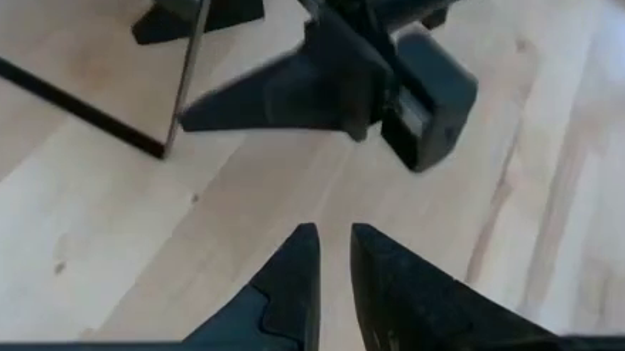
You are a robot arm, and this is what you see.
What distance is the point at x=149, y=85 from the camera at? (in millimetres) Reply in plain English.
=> Relative to the camera, the point at x=149, y=85 sits at a depth of 299 mm.
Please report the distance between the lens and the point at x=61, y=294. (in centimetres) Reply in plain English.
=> The estimated depth of the point at x=61, y=294 from the camera is 24.1 cm.
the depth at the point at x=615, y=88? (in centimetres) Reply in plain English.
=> The point at x=615, y=88 sits 49.1 cm from the camera.
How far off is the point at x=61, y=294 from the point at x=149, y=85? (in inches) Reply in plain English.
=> Taking depth into account, the point at x=149, y=85 and the point at x=61, y=294 are 5.5 in apart.
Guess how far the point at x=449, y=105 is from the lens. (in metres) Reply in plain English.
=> The distance between the lens and the point at x=449, y=105 is 0.174 m.
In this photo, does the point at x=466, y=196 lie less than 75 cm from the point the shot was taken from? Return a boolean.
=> True
